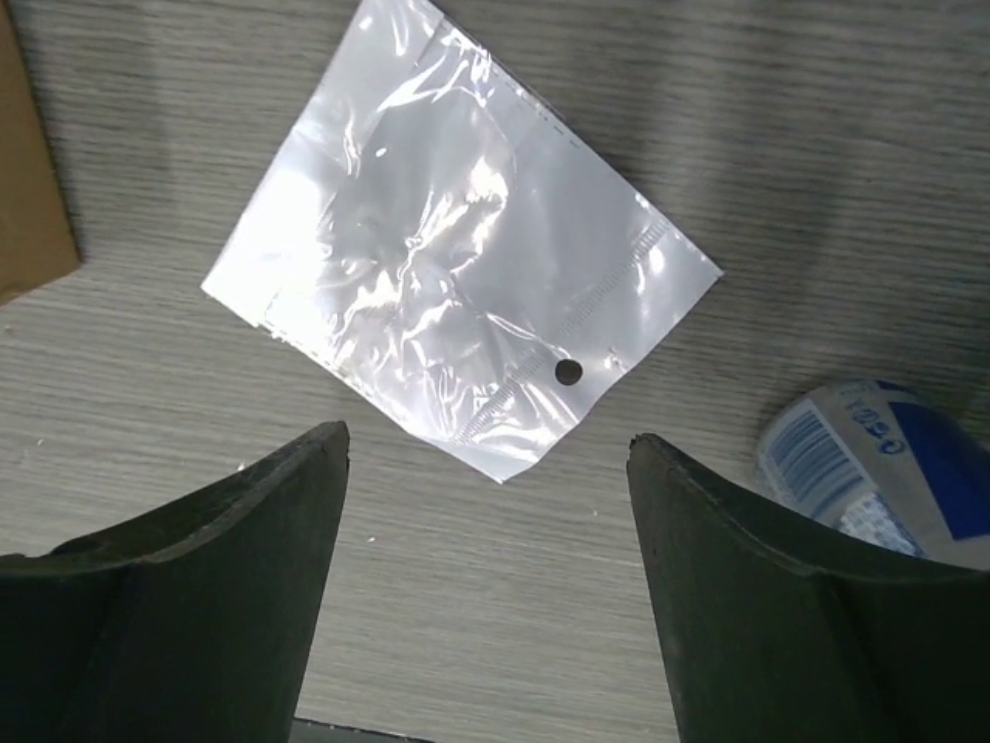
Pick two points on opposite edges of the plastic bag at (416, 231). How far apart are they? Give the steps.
Physical size ≈ 10.7 cm
Edge pixels: (295, 126), (603, 392)
Size in pixels = √((603 - 295)² + (392 - 126)²) = 407 px
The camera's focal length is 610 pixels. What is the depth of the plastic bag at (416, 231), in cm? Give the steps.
Depth = focal length · physical size / size in pixels = 610 · 10.7 / 407 = 16.0 cm
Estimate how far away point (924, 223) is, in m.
0.147
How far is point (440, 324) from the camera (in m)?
0.170
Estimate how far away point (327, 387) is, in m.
0.183
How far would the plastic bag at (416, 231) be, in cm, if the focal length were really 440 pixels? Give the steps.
Depth = focal length · physical size / size in pixels = 440 · 10.7 / 407 = 11.6 cm
